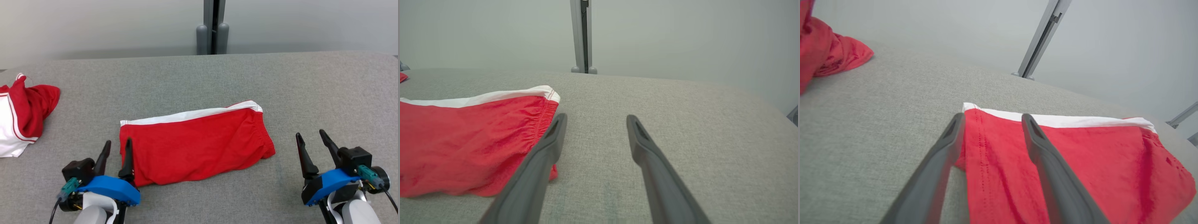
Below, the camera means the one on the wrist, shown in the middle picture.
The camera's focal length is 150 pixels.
**Between the point at x=739, y=201 and the point at x=476, y=41, which is further from where the shot was taken?**
The point at x=476, y=41

**Report the depth difference of the point at x=705, y=47 with respect to the point at x=714, y=10.**
7.5 cm

**Which lies at the greater depth: the point at x=568, y=52 or the point at x=547, y=211?**
The point at x=568, y=52

**Tell me the distance from the camera to the point at x=484, y=17.**
57.0 cm

**Distance from the point at x=714, y=10 to the point at x=705, y=47?**
12.0 cm

**The point at x=476, y=41 and the point at x=484, y=17: distance?**
12.2 cm

